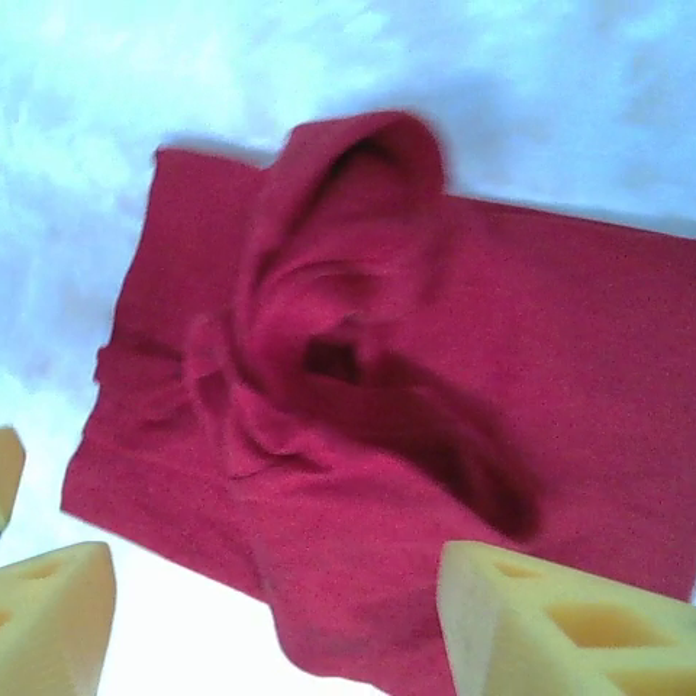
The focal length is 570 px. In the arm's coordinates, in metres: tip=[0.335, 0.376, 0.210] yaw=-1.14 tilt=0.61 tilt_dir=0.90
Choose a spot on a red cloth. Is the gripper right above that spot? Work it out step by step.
Red cloth: pixel (363, 369)
Where the gripper would land: (372, 478)
Gap right in the picture ≈ -0.009 m
Gap up in the picture ≈ 0.043 m
Picture right, in the arm's axes = (cos(yaw), sin(yaw)) = (cos(-1.14), sin(-1.14)) = (0.418, -0.909)
Picture up, in the arm's axes = (-sin(yaw), cos(yaw)) = (0.909, 0.418)
Move = gap right × picture right + gap up × picture up = -0.009 × (0.418, -0.909) + 0.043 × (0.909, 0.418) = (0.035, 0.026) m
Goal = tip + move = (0.335, 0.376) + (0.035, 0.026) = (0.370, 0.402) m
Length of the move = √(0.035² + 0.026²) = 0.044 m
Lined up (within 0.02 m)? 0.044 ≥ 0.02, so no
